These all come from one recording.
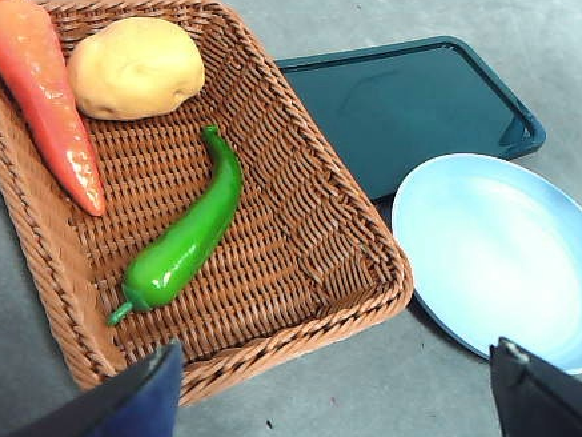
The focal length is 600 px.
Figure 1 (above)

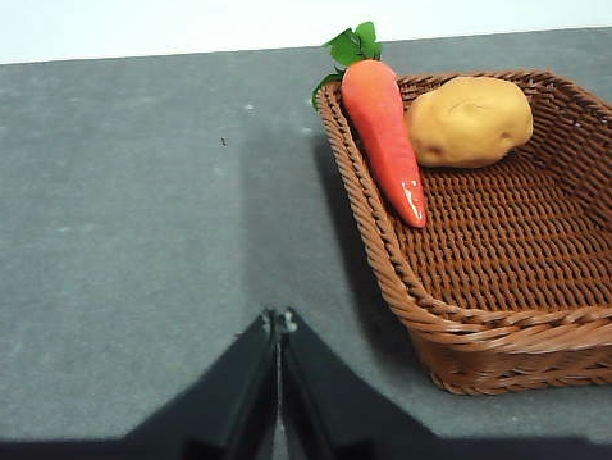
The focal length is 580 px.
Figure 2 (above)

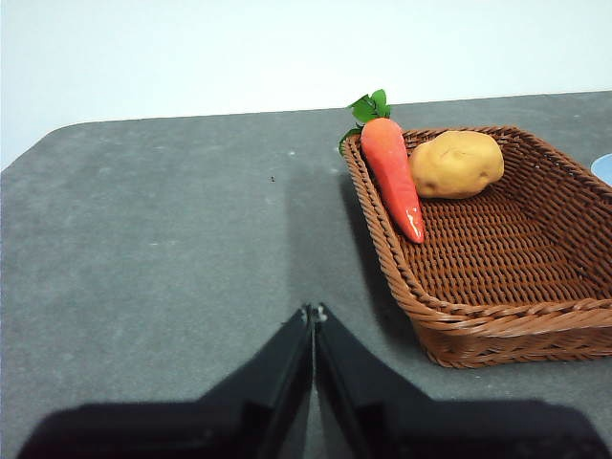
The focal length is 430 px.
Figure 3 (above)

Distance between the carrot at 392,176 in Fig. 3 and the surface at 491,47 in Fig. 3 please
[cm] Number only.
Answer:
48.3
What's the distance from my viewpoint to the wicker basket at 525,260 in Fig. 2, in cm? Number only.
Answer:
34.3
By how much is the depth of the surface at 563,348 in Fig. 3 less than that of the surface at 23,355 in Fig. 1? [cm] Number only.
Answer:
8.2
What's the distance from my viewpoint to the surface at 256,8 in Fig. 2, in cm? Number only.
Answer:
70.3
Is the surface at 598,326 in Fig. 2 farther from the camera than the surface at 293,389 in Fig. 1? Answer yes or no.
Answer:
No
